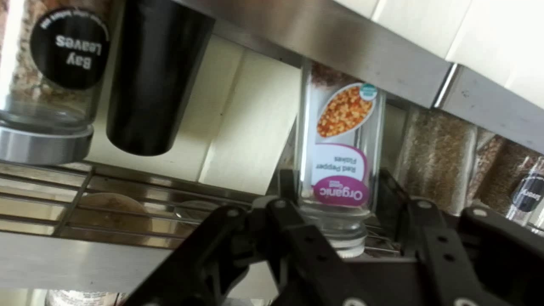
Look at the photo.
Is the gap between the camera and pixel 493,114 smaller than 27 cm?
Yes

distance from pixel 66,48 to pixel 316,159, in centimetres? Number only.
11.3

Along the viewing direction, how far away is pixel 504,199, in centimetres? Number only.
25.2

